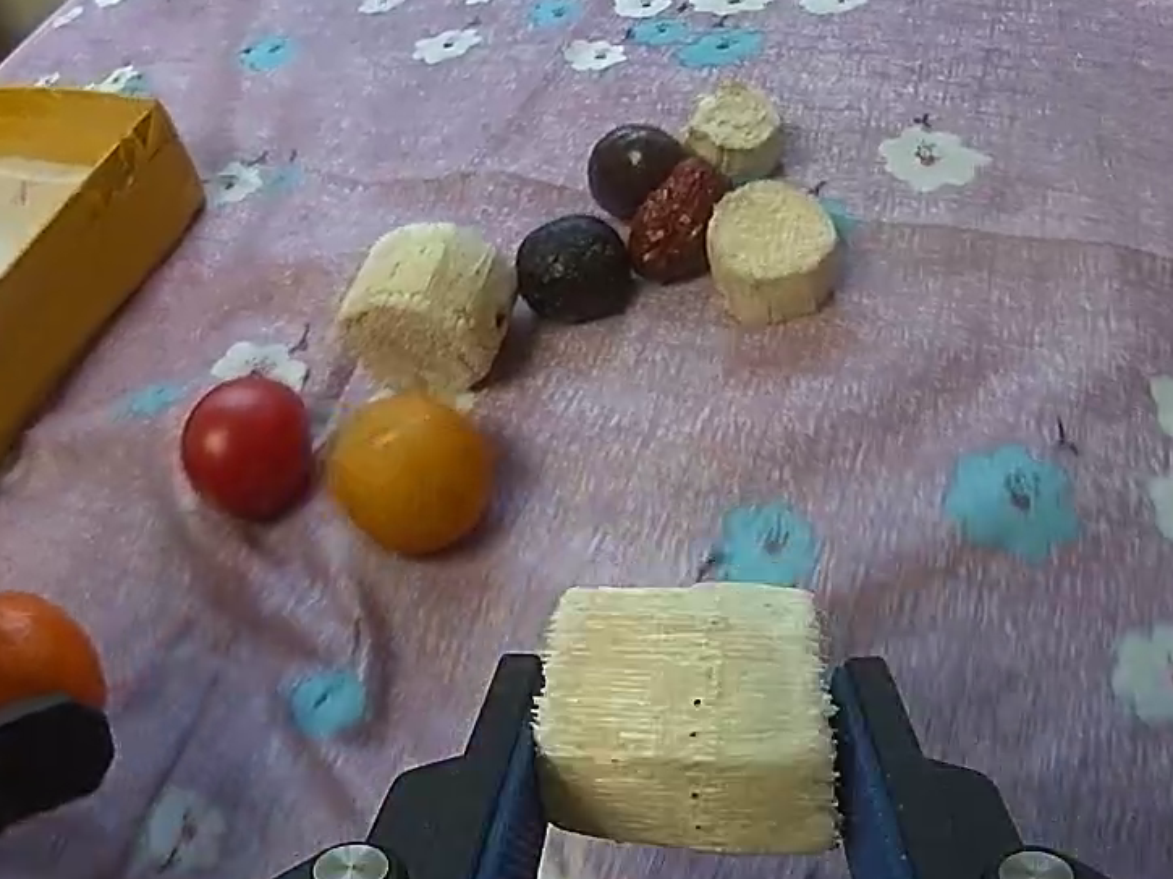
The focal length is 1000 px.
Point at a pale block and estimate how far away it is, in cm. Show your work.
Position in the image: (685, 716)
Opposite edges: (534, 727), (828, 714)
Size in the image = √((828 − 534)² + (727 − 714)²) = 294 px
True size ≈ 3.2 cm
Distance = focal length × true size ÷ size in the image = 1000 × 3.2 ÷ 294 = 10.9 cm
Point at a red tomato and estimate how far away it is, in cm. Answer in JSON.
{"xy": [245, 445], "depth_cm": 19.7}
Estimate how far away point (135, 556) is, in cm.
21.1
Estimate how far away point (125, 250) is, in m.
0.270
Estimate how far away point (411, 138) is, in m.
0.292
